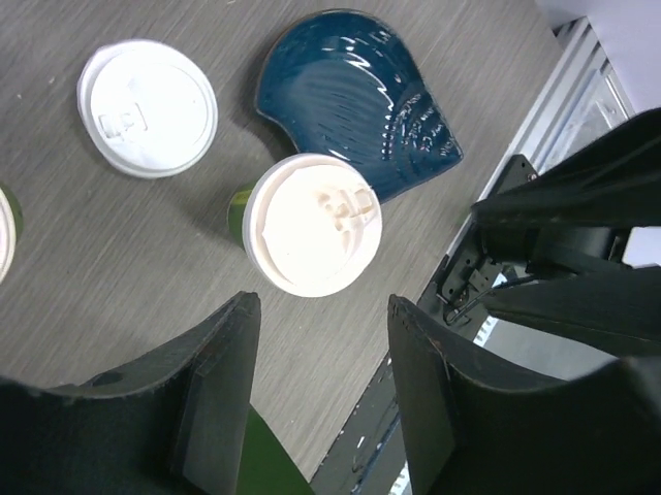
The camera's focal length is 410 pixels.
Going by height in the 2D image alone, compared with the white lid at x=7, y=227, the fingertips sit lower.
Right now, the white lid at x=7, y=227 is 13.7 centimeters from the gripper tips.
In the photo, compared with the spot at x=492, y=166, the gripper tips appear lower.
